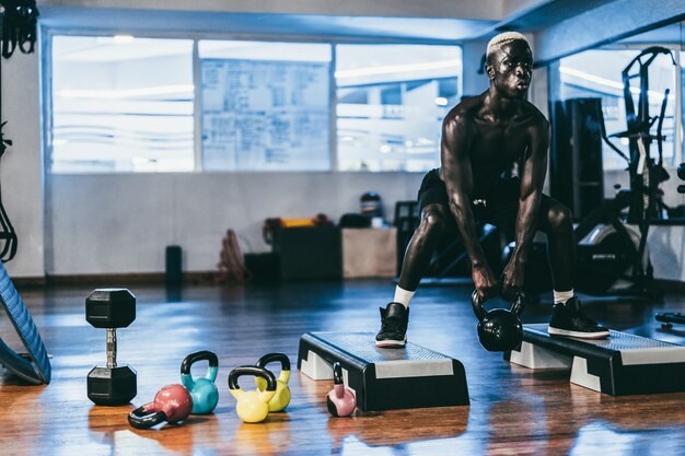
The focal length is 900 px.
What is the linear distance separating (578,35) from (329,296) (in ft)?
11.0

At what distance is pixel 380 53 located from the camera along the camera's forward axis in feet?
30.6

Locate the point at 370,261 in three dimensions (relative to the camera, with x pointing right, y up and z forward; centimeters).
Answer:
(28, -34, 897)

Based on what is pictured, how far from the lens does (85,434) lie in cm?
246

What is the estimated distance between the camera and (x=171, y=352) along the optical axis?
3984mm

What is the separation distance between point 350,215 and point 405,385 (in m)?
6.24

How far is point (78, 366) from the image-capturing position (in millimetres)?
3648

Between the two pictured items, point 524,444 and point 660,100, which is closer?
point 524,444

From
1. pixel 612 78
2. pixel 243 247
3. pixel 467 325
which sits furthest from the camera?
pixel 243 247

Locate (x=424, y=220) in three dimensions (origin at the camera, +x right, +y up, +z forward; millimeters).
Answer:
(276, 26, 3062)

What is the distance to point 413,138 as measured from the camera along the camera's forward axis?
30.8 ft

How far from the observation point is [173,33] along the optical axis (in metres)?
8.80

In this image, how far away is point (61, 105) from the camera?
861cm

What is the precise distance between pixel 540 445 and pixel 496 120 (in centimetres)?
117

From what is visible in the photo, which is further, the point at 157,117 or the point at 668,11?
the point at 157,117

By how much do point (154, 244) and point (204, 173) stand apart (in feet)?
2.78

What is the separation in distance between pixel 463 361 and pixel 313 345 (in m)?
0.69

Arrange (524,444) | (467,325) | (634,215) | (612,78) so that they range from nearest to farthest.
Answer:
1. (524,444)
2. (467,325)
3. (634,215)
4. (612,78)

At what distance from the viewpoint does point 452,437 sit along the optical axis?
2373 millimetres

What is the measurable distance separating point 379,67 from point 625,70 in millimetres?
3569

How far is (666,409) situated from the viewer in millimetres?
2707

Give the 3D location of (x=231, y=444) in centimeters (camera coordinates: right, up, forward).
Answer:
(-29, -56, 234)
